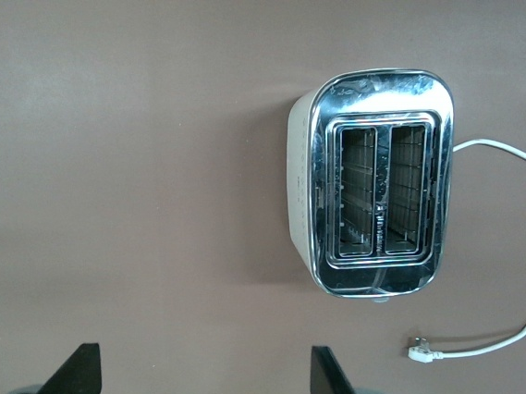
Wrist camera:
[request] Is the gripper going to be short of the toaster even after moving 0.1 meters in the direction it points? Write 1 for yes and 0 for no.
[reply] 1
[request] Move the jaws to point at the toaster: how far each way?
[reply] 0.171 meters right and 0.077 meters up.
